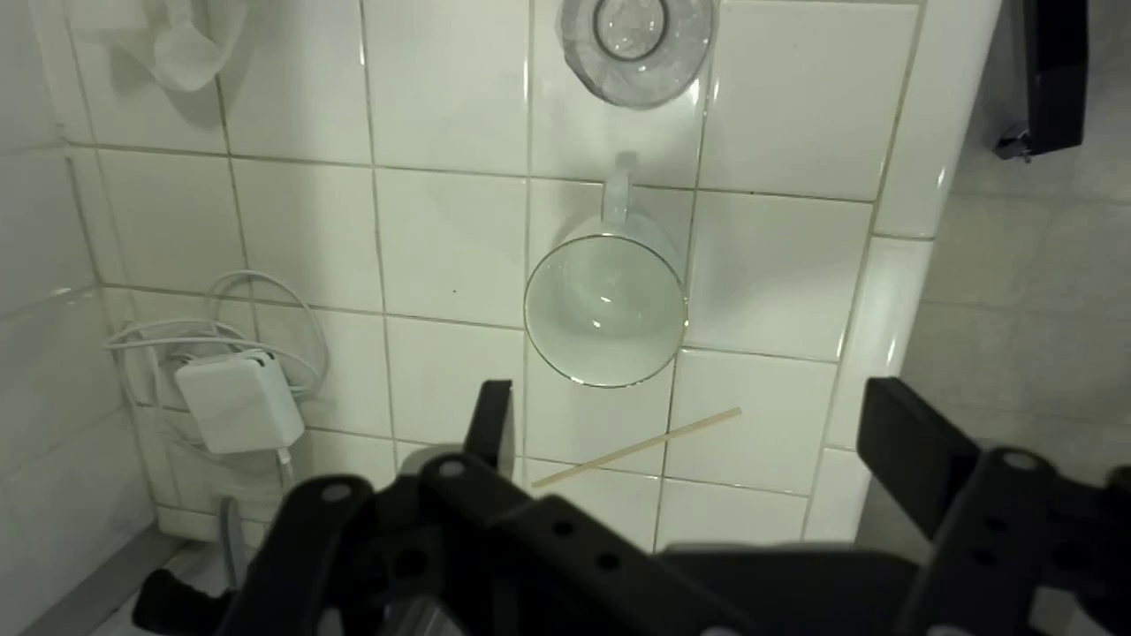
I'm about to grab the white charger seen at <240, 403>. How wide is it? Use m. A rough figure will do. Roughly 0.08 metres.
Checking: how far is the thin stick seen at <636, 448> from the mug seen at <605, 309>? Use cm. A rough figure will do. Looks like 15 centimetres.
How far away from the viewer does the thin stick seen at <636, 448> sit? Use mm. 494 millimetres or so.
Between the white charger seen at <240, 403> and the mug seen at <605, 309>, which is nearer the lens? The mug, it seems.
